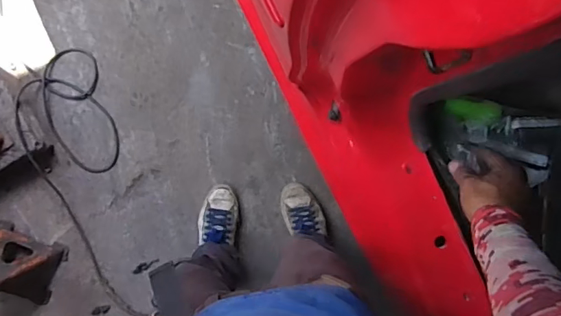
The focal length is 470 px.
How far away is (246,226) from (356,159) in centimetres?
69.2

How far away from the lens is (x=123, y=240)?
135.9 cm

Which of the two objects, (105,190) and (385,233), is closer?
(385,233)

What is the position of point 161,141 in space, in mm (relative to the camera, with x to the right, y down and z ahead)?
(-337, -47, 1320)

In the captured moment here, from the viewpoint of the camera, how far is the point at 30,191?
133.9 centimetres

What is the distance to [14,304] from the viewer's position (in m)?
1.45

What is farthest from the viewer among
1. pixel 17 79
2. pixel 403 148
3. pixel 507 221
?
pixel 17 79

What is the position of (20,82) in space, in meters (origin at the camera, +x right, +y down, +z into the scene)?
(-0.712, -0.206, 1.290)

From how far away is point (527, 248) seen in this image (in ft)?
1.47

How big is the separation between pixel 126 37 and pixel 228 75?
0.995 feet

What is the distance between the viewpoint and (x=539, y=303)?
38.0 cm

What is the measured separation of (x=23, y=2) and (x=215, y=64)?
0.56 meters

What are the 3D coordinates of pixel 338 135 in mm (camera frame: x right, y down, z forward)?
(89, -34, 717)

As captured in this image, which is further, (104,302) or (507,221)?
(104,302)

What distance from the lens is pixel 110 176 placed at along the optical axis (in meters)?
1.34

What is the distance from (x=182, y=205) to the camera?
135.3 centimetres

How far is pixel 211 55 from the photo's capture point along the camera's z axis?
1329 mm

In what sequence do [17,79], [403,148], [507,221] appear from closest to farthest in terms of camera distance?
[507,221], [403,148], [17,79]

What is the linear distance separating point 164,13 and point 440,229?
0.99m

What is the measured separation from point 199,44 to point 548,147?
0.93 metres

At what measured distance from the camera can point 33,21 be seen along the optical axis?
1.35 metres

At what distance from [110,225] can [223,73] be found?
1.799 ft
